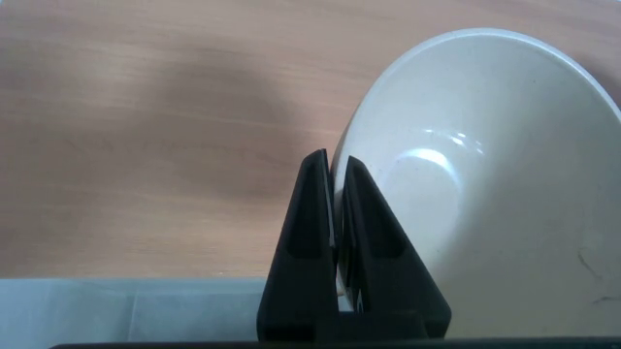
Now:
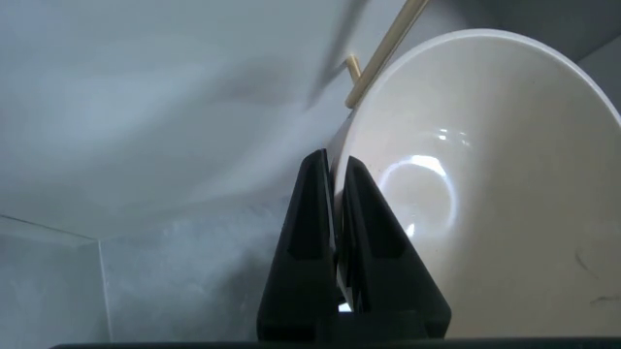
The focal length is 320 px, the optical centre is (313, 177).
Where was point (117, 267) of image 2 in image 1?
[137, 316]
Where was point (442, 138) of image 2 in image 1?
moved
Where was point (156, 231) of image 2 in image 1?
[174, 295]
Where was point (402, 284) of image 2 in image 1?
on the gripper
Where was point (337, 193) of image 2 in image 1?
on the gripper
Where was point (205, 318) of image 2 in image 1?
out of view
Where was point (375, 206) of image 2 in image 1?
on the gripper
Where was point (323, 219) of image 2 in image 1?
on the gripper
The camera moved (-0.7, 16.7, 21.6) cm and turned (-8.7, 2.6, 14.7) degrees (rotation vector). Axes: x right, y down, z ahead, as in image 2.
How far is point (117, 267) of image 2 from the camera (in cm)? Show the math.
Same point in image 1: (137, 316)
Lens distortion: small
Corrected for the turn = (137, 316) rotated by (8.7, -2.6, -14.7) degrees = (163, 304)
Disparity in x = 163 - 117 = 46 px
Pixels from centre = 163 - 313 = -150 px
Depth = (focal length * move right - pixels from centre * move ahead) / disparity = (320 * (-0.7) - (-150) * 21.6) / 46 = (-224 - (-3240)) / 46 = 3016 / 46 = 65.6 cm
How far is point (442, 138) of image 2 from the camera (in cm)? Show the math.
Same point in image 1: it moved, so can't triangulate
Depth ~ 16.3 cm
